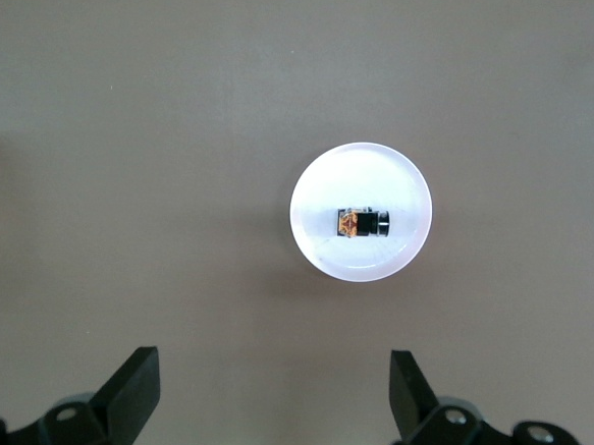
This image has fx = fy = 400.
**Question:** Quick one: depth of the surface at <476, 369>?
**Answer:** About 22.3 in

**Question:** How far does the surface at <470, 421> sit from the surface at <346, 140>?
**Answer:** About 17.5 in

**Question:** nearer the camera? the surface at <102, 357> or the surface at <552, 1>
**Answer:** The surface at <552, 1>

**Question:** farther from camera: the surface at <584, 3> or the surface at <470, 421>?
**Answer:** The surface at <584, 3>

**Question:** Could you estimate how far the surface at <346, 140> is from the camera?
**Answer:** About 20.3 in

